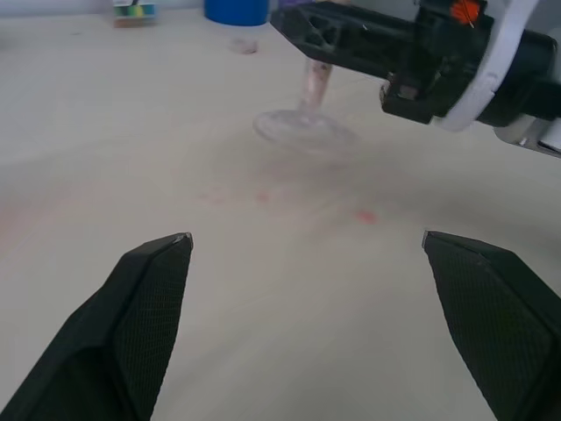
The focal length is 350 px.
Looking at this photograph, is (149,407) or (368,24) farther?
(368,24)

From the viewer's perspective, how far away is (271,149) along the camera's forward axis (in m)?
0.32

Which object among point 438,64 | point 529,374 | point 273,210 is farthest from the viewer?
point 273,210

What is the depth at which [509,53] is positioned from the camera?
154 mm

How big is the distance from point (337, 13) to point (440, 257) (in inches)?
5.33

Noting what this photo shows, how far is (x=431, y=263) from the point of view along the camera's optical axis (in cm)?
10.0

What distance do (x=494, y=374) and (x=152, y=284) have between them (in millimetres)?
74

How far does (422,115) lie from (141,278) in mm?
168

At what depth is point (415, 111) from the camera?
0.18 metres

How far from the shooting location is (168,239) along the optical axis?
9.5 centimetres

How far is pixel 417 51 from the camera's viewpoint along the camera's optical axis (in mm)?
168

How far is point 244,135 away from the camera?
328mm

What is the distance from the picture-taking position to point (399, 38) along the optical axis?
0.17 meters

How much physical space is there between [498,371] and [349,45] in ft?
0.52

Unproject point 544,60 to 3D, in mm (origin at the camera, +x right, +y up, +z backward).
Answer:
(122, 70, -161)

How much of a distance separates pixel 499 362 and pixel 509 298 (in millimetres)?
14

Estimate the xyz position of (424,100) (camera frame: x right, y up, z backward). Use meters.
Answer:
(0.074, 0.057, -0.179)

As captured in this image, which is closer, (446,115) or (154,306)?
(154,306)

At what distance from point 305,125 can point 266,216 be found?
143 millimetres

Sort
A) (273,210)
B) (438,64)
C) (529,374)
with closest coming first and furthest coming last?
(529,374) → (438,64) → (273,210)

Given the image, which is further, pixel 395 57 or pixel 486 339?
pixel 395 57

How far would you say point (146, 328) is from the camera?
2.74 inches

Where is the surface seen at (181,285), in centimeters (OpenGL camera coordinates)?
(-2.7, -2.0, -9.4)
